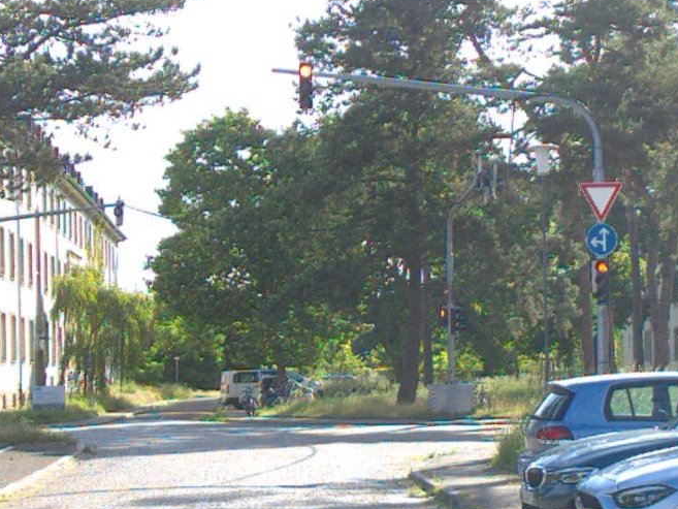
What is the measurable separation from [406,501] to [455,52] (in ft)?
125

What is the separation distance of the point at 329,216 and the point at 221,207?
17.5m

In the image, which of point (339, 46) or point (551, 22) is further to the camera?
point (339, 46)

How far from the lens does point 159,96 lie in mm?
37300

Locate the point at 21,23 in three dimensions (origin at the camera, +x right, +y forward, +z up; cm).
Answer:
(-737, 3878, 508)

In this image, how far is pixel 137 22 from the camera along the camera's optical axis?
39168 mm

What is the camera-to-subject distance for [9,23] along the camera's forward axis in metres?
38.5

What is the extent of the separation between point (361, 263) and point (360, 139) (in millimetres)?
4136

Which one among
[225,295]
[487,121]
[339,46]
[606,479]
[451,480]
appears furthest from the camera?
[225,295]

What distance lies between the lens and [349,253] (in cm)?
6389

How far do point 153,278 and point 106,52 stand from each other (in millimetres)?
36469

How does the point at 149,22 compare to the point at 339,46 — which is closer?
the point at 149,22

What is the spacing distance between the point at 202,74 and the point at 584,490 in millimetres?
24864

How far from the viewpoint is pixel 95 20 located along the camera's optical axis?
3881cm

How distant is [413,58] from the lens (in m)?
57.9

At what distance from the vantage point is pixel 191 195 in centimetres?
7582

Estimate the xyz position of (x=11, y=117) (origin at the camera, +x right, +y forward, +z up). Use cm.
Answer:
(-704, 3590, 281)

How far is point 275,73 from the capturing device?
33.1m

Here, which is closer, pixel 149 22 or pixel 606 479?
pixel 606 479

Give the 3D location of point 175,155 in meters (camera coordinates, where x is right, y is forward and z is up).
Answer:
(-7.57, 77.61, 4.38)

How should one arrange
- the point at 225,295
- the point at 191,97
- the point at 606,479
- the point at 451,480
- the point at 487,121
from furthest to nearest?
the point at 225,295, the point at 487,121, the point at 191,97, the point at 451,480, the point at 606,479

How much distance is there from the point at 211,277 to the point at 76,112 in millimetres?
42953

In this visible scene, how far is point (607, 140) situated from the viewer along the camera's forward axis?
168ft
